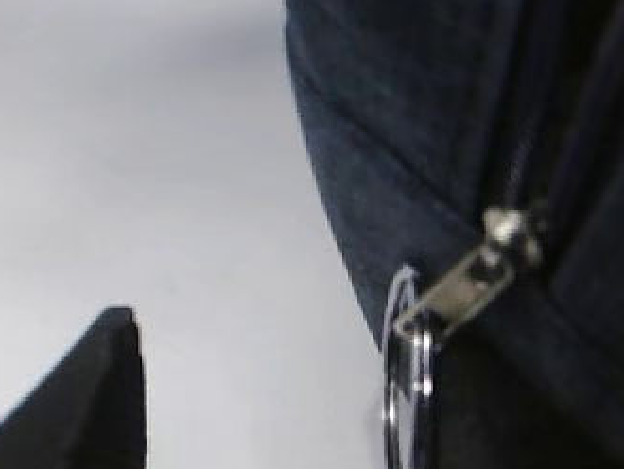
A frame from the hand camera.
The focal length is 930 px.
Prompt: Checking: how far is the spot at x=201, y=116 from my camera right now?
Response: 0.224 m.

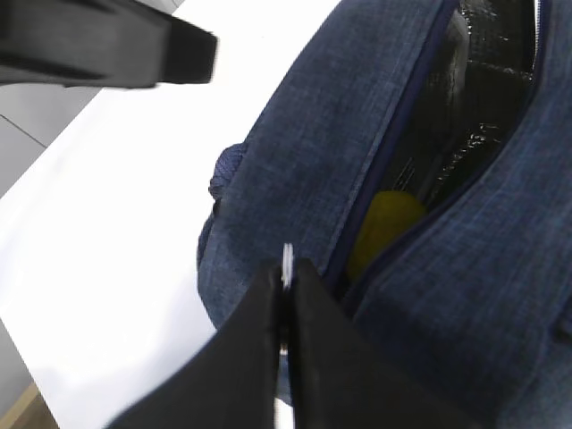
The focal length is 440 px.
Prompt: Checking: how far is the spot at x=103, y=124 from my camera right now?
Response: 0.717 m.

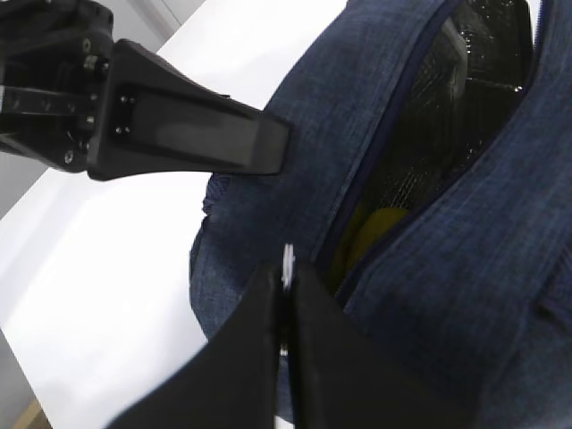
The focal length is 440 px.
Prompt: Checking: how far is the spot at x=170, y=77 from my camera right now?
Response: 0.166 m.

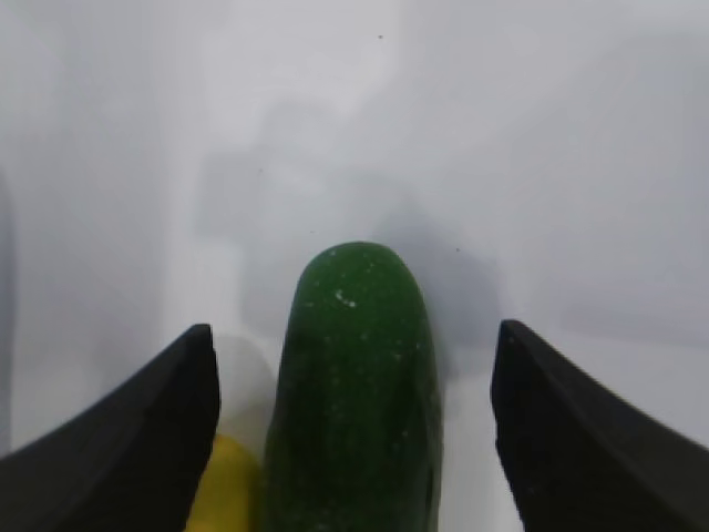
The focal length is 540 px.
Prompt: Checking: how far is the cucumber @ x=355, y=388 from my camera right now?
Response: 0.117 m.

